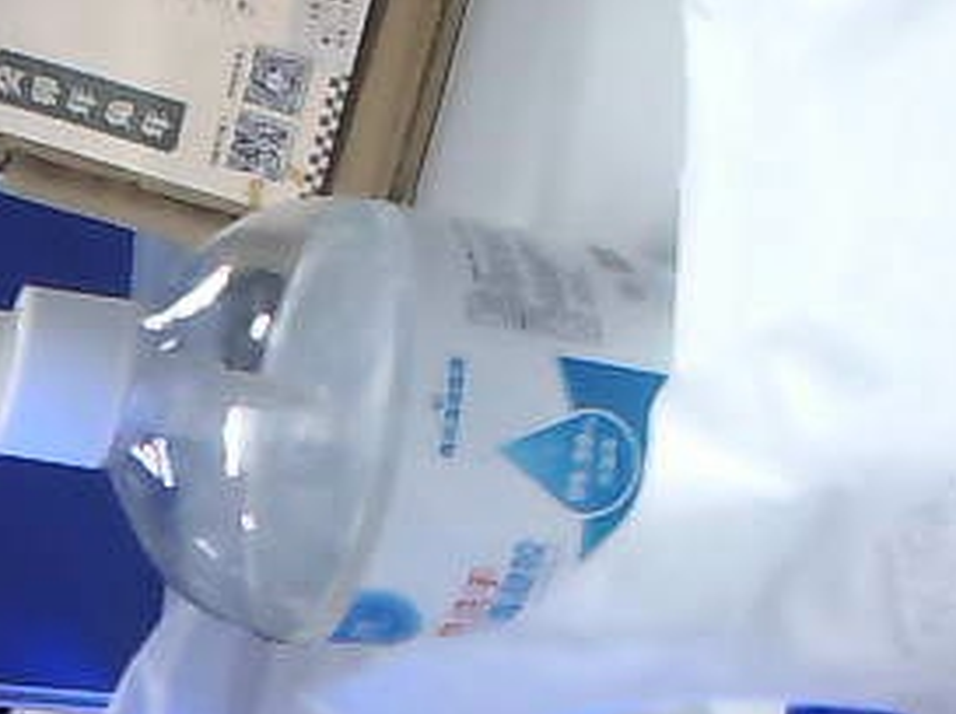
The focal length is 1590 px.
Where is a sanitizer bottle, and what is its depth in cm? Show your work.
Location: (376, 414)
Endpoints: (206, 608), (222, 233)
Size in the image = √((222 − 206)² + (608 − 233)²) = 375 px
True size ≈ 6.9 cm
Depth = focal length × true size ÷ size in the image = 1590 × 6.9 ÷ 375 = 29.3 cm
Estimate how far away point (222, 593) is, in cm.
29.1
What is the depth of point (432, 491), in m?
0.276
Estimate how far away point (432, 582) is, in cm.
28.1
